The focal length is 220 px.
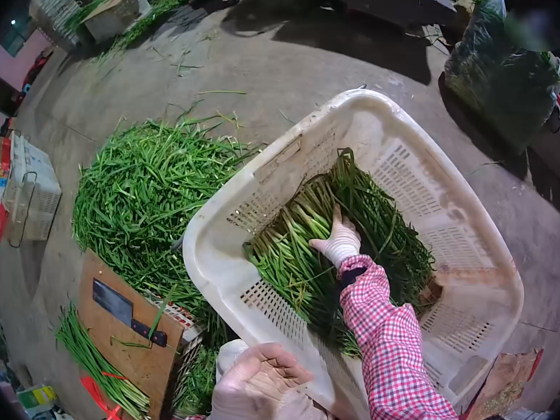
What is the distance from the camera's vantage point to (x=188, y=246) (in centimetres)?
32.2

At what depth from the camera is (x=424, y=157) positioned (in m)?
0.35

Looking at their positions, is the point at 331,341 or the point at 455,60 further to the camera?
the point at 455,60

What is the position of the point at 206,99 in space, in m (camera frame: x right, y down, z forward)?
(-0.310, -0.461, 0.811)

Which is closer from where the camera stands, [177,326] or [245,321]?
[245,321]

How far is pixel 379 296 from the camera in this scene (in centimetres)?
34.9

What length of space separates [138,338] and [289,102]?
879 millimetres

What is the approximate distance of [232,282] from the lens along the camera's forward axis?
1.269 ft

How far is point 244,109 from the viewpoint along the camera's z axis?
0.77 m

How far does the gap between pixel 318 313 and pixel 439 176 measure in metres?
0.47

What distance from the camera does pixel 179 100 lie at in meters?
0.83

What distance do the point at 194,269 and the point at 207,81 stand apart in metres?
0.86

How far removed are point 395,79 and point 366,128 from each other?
62.4 centimetres

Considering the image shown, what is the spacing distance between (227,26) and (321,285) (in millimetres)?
1351

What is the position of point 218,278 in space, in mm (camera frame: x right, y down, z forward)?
(-102, 114, 346)

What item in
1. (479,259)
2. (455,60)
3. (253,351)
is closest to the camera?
(253,351)

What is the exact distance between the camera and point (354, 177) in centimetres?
57.9

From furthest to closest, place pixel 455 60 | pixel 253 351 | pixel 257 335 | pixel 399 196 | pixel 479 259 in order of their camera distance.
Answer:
pixel 455 60, pixel 399 196, pixel 479 259, pixel 257 335, pixel 253 351

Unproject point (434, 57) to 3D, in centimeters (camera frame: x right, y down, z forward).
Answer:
(85.0, -83.8, 76.8)

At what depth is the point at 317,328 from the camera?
1.910ft

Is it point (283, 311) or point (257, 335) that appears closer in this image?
point (257, 335)

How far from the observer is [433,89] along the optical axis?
2.421 feet

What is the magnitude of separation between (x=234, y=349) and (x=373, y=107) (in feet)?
1.55
